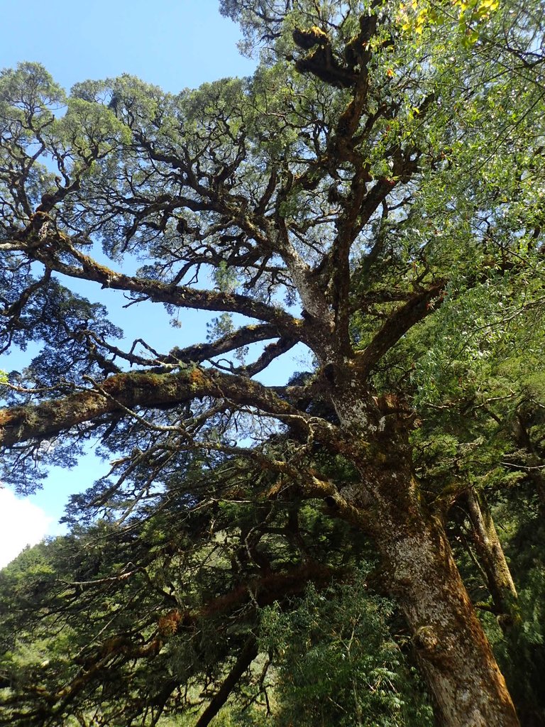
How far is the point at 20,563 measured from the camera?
7.80m

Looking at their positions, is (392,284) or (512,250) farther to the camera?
(392,284)

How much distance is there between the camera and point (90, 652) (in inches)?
218

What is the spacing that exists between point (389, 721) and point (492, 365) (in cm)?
458

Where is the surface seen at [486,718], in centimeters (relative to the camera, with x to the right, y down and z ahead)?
(201, 334, 407)

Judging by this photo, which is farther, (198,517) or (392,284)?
(392,284)

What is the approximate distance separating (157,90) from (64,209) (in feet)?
10.2

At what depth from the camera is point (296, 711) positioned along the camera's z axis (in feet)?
13.3

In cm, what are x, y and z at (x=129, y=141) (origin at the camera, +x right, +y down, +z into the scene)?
(-274, -425, 828)

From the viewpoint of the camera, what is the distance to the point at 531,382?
6.49m

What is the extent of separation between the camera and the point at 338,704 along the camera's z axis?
3.90 m

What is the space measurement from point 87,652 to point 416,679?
4.05 metres

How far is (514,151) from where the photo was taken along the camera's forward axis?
423cm

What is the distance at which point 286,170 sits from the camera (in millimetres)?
8625

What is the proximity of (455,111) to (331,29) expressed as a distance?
472 cm

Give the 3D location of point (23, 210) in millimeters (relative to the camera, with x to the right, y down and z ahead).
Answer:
(-4754, -2923, 8258)

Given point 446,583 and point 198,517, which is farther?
point 198,517

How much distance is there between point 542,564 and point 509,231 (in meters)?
7.36

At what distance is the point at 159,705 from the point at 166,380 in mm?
4499

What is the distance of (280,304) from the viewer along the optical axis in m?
12.1

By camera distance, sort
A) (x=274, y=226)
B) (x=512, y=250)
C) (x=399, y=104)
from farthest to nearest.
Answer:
1. (x=274, y=226)
2. (x=399, y=104)
3. (x=512, y=250)

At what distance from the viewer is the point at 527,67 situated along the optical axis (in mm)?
3244

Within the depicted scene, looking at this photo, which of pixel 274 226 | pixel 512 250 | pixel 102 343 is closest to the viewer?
pixel 512 250
